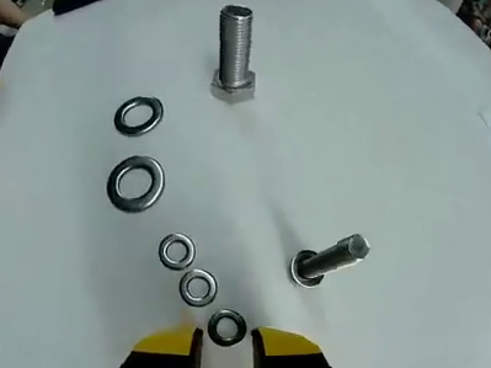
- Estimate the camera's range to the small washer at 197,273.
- The camera is 13.2 centimeters from the small washer at 197,273.
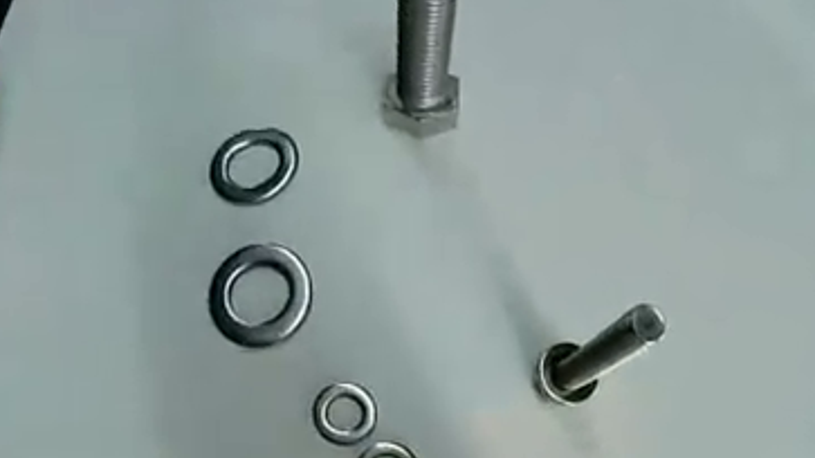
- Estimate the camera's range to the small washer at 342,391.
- The camera is 14.1 centimeters from the small washer at 342,391.
